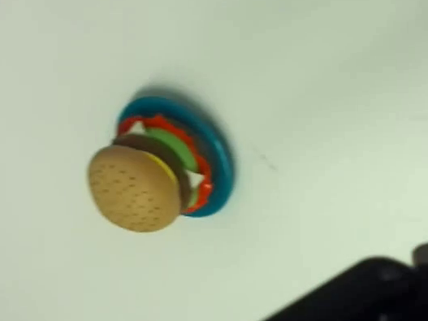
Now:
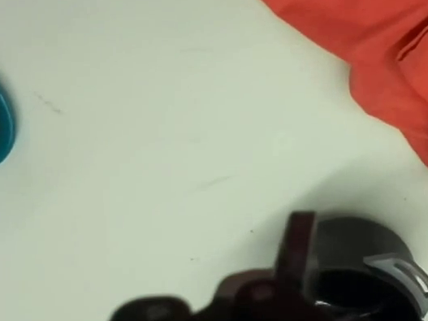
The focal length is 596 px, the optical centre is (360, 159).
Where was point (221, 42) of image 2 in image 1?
out of view
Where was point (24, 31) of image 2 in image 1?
[247, 82]
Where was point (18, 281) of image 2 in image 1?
out of view
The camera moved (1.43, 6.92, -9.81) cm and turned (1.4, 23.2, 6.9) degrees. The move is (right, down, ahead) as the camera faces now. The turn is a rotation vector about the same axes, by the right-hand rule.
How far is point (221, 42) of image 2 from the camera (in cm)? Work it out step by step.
In image 1: out of view, so can't triangulate
Estimated depth: about 43.3 cm
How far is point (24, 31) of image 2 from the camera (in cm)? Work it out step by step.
In image 1: (247, 82)
Lens distortion: small
With the camera's turn undone = (247, 82) rotated by (-1.4, -23.2, -6.9) degrees = (-50, 117)
Disparity in y = 117 - 31 = 86 px
Pixels from centre = 117 - 159 = -42 px
Depth = (focal length * move down - pixels from centre * move ahead) / disparity = (596 * 6.92 - (-42) * (-9.81)) / 86 = (4124.32 - 412.02) / 86 = 3712.3 / 86 = 43.2 cm
